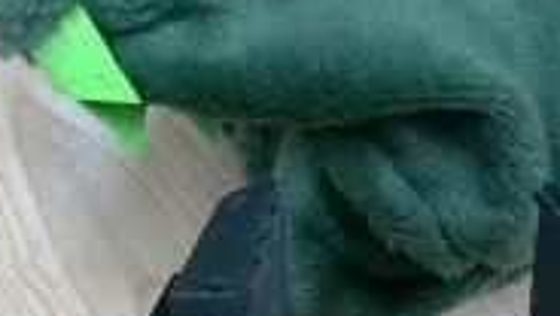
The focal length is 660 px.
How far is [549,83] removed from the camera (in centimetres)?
12.1

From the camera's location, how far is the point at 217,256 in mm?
78

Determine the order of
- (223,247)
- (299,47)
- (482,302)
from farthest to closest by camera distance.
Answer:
1. (482,302)
2. (299,47)
3. (223,247)

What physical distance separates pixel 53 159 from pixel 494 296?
106 mm

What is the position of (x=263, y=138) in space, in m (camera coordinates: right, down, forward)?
(-0.003, -0.004, 0.141)

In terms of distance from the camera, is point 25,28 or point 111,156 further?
point 111,156

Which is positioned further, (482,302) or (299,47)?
(482,302)

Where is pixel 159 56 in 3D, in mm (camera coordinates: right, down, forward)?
(-19, -16, 110)

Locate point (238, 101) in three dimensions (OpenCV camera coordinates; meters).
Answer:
(-0.006, -0.009, 0.108)

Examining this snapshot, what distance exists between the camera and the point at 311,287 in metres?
0.107

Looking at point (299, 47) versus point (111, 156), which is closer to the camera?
point (299, 47)

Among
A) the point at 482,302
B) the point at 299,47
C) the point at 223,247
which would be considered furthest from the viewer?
the point at 482,302

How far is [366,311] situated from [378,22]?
0.052m

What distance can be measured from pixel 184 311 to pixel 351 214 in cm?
4.6

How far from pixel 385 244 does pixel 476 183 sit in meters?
0.019

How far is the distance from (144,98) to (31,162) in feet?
0.189

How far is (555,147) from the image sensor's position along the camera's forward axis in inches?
4.69

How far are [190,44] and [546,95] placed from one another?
2.58 inches

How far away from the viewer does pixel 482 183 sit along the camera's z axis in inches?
4.31

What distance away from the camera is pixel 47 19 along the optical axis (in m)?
0.108

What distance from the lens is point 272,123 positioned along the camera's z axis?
0.111 metres

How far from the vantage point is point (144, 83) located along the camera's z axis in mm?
110

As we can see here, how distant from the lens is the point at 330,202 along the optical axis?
4.29 inches
